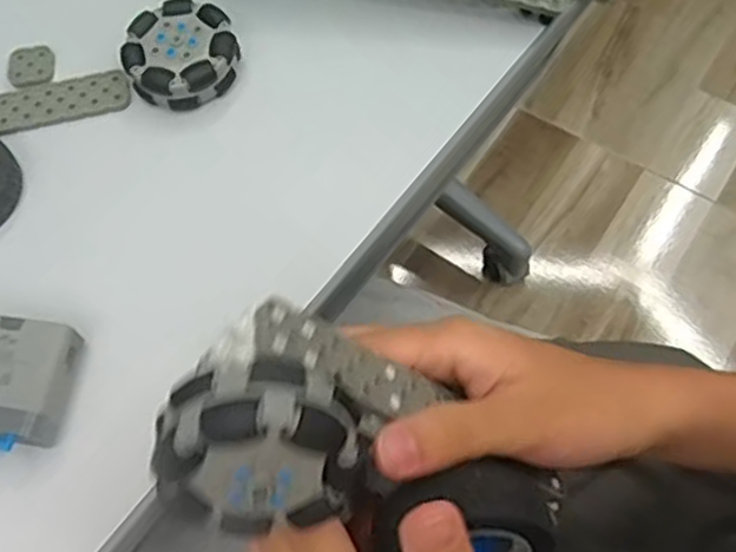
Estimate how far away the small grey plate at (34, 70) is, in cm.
43.9
